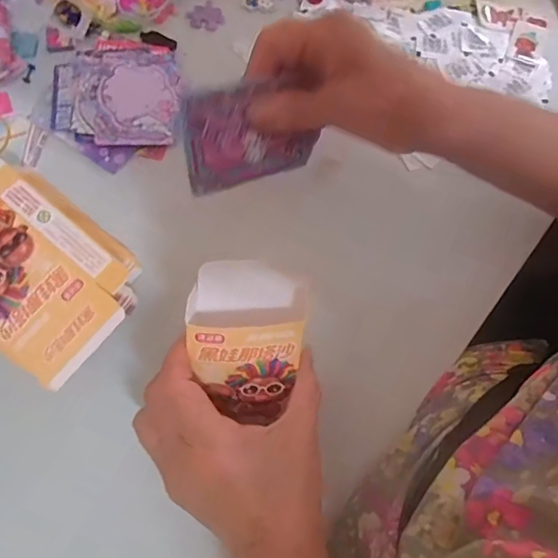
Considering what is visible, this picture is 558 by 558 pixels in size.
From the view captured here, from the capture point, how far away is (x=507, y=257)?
36.7 centimetres

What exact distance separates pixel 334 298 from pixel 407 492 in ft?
0.584

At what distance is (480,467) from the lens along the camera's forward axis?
24.9cm

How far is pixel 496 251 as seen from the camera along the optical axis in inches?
14.58

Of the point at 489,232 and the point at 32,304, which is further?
the point at 489,232

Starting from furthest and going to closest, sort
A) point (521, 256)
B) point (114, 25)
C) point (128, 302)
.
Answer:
point (114, 25), point (521, 256), point (128, 302)

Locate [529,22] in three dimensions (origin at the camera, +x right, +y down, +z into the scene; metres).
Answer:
(0.221, -0.226, 0.418)

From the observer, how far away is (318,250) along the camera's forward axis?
16.17 inches

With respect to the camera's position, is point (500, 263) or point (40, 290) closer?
point (40, 290)

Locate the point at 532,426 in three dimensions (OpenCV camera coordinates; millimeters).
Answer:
(130, 76, 243)

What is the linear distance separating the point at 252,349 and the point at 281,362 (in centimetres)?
2.1

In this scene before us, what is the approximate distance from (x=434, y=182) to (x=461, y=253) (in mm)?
61

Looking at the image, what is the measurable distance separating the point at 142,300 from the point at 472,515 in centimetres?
24.4

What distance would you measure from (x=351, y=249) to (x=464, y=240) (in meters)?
0.091

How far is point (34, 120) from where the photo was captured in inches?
14.92

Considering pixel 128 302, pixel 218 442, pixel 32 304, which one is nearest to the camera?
pixel 218 442

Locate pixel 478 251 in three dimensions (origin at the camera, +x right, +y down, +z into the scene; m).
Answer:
(0.158, -0.022, 0.376)

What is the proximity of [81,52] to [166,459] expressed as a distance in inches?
13.16

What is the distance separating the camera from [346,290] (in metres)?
0.410

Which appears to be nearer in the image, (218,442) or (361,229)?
(218,442)

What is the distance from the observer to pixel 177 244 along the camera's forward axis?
0.366 m

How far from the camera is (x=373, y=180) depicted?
0.384 m

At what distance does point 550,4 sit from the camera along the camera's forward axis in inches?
16.78
